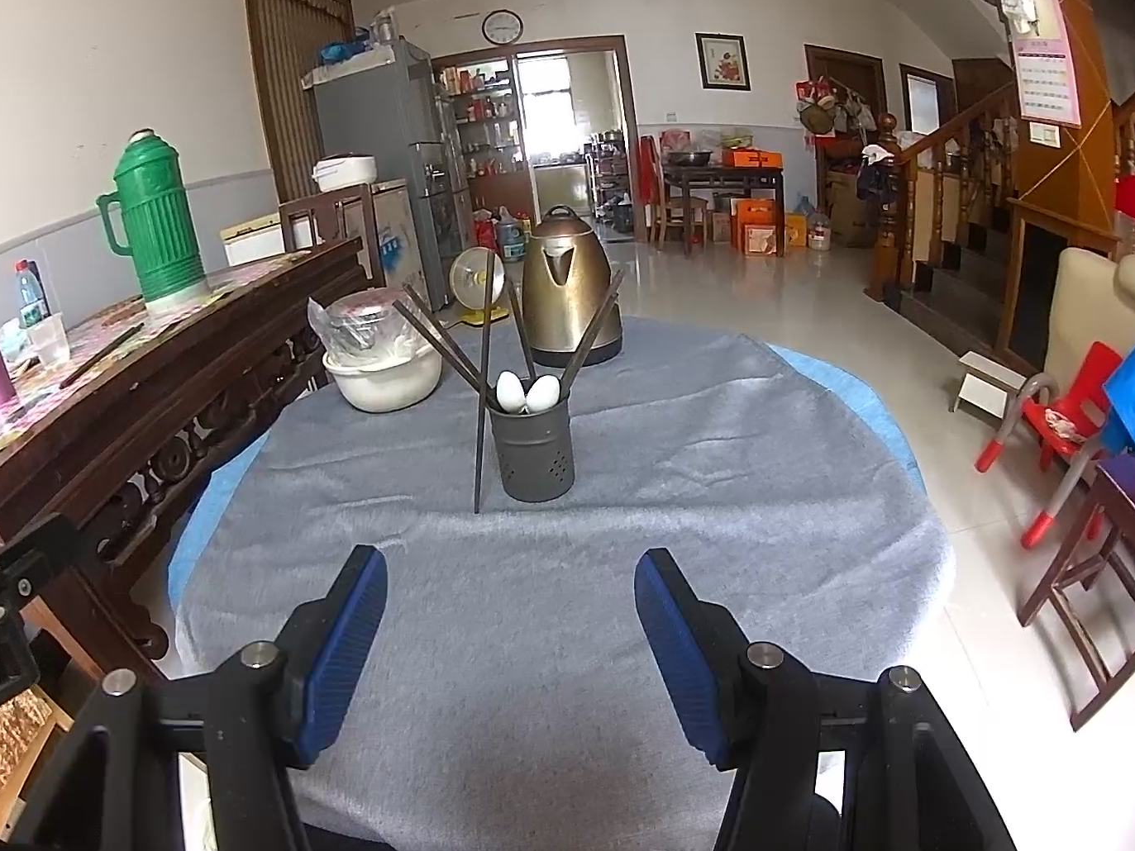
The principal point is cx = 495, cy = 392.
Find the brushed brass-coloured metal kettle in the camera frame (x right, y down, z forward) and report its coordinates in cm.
(8.2, -19.0, 70.0)
